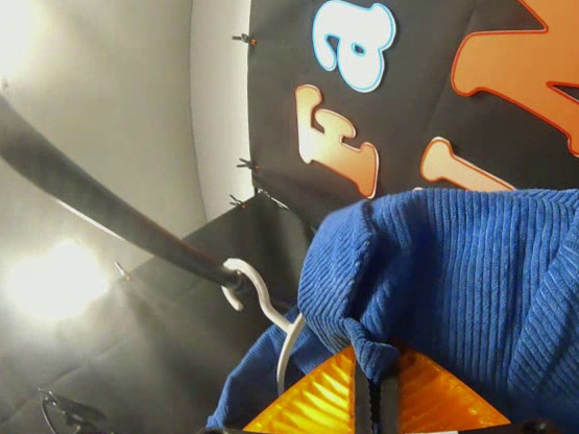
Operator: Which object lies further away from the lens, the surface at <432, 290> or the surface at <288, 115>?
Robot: the surface at <288, 115>
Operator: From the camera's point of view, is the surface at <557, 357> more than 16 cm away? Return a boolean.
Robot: false
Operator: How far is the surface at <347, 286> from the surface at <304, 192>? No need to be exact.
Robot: approx. 108 cm
